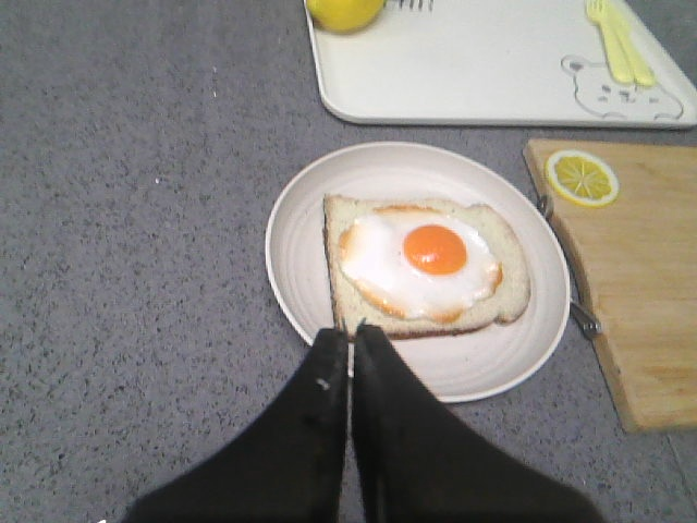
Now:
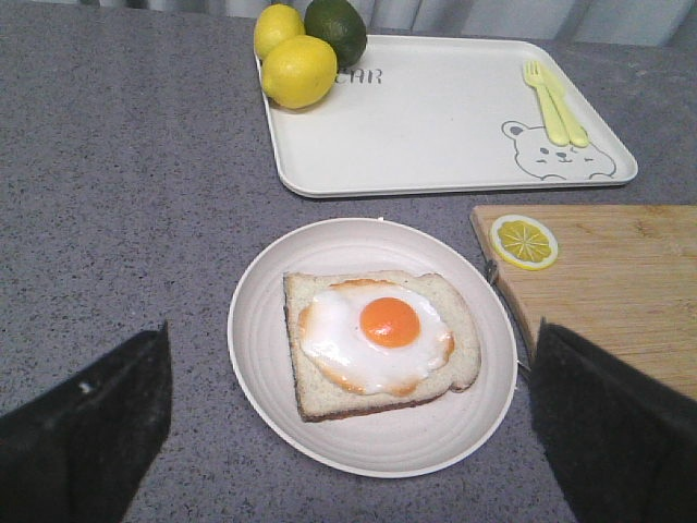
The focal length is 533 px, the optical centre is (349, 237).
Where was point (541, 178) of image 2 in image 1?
[602, 116]
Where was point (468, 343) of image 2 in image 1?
[517, 276]
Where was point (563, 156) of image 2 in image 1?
[626, 95]
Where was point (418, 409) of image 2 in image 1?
[460, 338]
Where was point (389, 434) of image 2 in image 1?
[429, 362]
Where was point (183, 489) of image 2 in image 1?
[216, 398]
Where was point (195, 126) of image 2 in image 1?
[234, 44]
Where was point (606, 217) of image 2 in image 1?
[671, 159]
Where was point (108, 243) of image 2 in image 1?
[143, 154]
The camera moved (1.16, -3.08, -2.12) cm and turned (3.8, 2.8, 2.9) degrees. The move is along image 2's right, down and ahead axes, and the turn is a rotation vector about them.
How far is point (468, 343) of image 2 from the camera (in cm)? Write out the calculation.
Match in image 1: (517, 276)
Lens distortion: small
Without the rotation = (517, 276) rotated by (-3.8, -2.8, -2.9) degrees = (492, 303)
Shift in y = 303 − 343 = -40 px
Pixels from centre = 303 − 237 = 66 px
Depth = (focal length × move down − pixels from centre × move ahead) ÷ shift = (533 × (-3.08) − 66 × (-2.12)) ÷ (-40) = (-1641.64 − (-139.92)) ÷ (-40) = -1501.72 ÷ (-40) = 37.5 cm
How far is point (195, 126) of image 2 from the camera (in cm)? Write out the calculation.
Match in image 1: (234, 44)
Lens distortion: small
Without the rotation = (234, 44) rotated by (-3.8, -2.8, -2.9) degrees = (200, 88)
Shift in y = 88 − 126 = -38 px
Pixels from centre = 88 − 237 = -149 px
Depth = (focal length × move down − pixels from centre × move ahead) ÷ shift = (533 × (-3.08) − (-149) × (-2.12)) ÷ (-38) = (-1641.64 − 315.88) ÷ (-38) = -1957.52 ÷ (-38) = 51.5 cm
